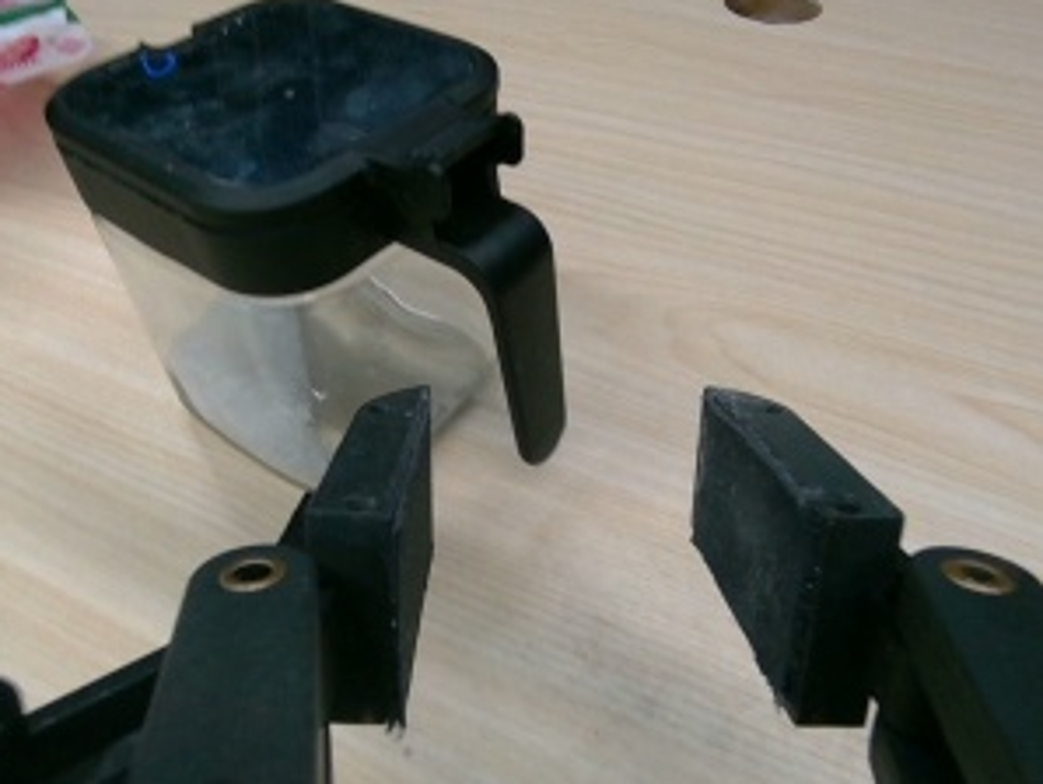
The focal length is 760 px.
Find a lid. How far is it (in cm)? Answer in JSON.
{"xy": [260, 141], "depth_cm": 13.5}
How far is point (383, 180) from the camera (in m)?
0.132
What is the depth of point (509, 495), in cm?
18.9
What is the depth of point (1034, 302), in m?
0.235
